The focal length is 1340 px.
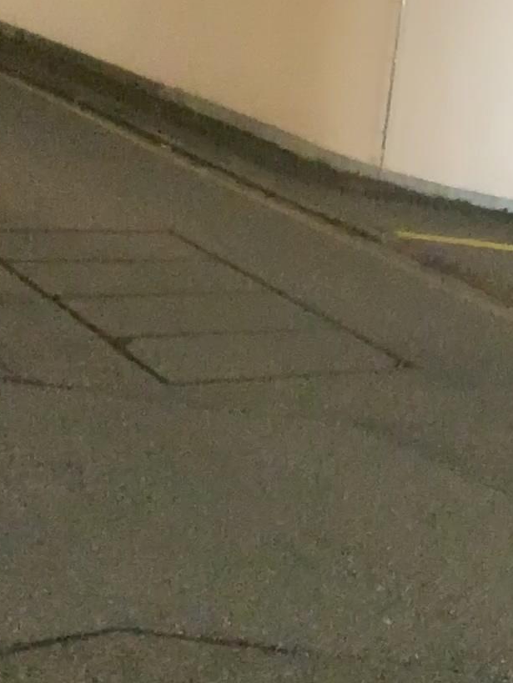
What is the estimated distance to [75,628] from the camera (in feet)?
10.5

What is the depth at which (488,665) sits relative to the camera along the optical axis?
3.26 meters

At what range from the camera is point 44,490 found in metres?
3.87

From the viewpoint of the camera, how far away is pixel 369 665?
319cm

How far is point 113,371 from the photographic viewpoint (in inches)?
193

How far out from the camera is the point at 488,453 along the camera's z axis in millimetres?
4693

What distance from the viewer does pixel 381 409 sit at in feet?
16.3
